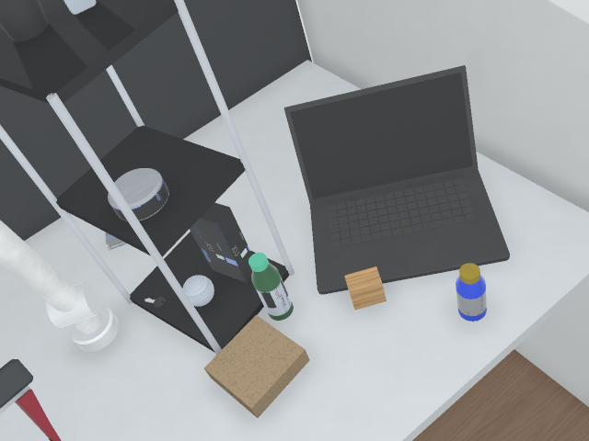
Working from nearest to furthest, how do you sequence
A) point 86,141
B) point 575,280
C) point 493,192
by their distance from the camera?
point 86,141 < point 575,280 < point 493,192

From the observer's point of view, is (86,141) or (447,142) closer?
(86,141)

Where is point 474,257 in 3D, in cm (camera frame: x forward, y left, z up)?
(103.8, -30.7, -6.4)

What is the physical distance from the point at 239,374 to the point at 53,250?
0.605m

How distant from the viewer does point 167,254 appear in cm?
122.2

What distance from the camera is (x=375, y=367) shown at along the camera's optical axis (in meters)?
0.959

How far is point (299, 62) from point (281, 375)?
919 mm

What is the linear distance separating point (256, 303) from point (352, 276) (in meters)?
0.184

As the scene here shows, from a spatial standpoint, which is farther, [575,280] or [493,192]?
[493,192]

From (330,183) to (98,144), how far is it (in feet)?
1.817

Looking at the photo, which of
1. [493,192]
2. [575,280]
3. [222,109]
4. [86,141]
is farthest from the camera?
[493,192]

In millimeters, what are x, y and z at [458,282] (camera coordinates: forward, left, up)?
(929, -251, -95)

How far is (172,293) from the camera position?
1.150 metres

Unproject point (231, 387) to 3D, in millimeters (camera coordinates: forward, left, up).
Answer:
(958, 99, -263)

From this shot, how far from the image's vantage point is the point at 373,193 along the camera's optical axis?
3.936 feet

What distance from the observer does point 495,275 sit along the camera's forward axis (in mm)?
1019

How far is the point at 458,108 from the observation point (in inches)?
44.03

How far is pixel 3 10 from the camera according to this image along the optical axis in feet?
2.385

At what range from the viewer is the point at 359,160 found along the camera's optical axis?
3.852 feet

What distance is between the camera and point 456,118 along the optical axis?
3.697 ft

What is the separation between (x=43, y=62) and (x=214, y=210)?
0.390m

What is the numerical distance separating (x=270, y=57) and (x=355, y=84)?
226 mm

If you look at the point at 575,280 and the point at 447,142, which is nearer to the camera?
the point at 575,280
